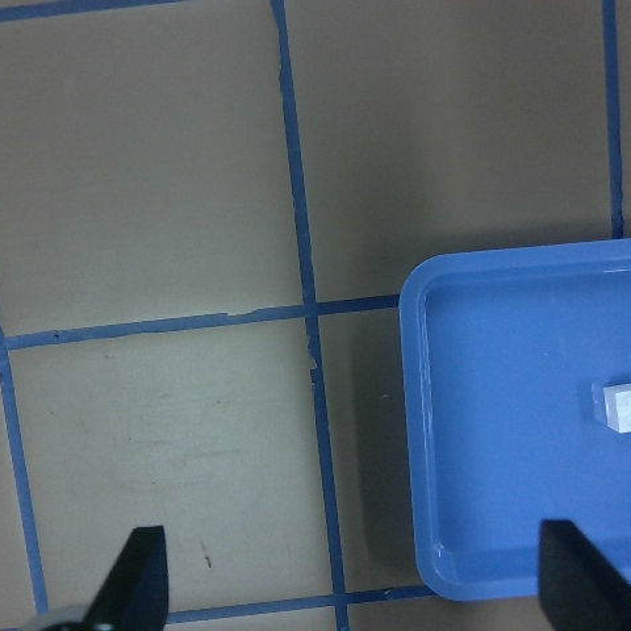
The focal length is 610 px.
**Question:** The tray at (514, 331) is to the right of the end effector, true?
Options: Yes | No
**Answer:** Yes

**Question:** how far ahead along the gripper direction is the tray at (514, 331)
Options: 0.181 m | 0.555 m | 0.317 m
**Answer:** 0.317 m

